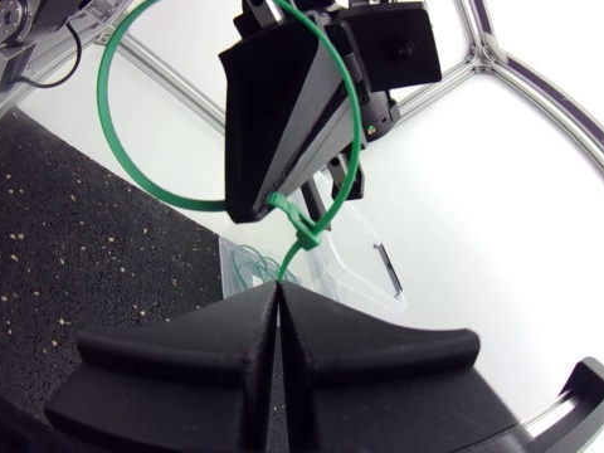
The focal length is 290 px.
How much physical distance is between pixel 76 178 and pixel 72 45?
242mm

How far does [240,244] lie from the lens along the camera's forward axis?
48.6 cm

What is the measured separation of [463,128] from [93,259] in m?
0.825

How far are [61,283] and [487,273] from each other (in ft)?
2.195

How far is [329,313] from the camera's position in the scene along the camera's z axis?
68 millimetres

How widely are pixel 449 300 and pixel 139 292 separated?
0.547 metres

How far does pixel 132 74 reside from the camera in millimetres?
448

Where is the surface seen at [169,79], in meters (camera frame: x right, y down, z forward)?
(-0.294, -0.328, 0.530)

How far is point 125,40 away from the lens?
42.2 centimetres

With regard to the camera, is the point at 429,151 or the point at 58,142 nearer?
the point at 58,142

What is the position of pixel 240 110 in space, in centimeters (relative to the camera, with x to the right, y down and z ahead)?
(-2.4, -4.6, 10.4)

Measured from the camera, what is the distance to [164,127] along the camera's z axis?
0.469 metres

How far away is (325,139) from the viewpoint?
0.349 feet

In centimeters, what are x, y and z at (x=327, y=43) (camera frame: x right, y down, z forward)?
(1.1, -7.1, 9.5)

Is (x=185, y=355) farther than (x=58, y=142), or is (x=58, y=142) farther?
(x=58, y=142)

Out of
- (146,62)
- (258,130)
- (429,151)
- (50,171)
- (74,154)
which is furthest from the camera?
(429,151)

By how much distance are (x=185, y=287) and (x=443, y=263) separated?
50.6 cm

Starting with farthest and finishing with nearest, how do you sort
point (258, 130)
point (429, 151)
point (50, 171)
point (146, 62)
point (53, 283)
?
1. point (429, 151)
2. point (146, 62)
3. point (50, 171)
4. point (53, 283)
5. point (258, 130)

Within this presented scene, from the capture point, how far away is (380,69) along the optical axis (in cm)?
13.3

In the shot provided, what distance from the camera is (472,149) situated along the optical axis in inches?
24.28

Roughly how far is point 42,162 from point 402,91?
2.781 feet

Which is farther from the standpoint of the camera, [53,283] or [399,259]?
[399,259]

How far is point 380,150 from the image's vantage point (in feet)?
2.594
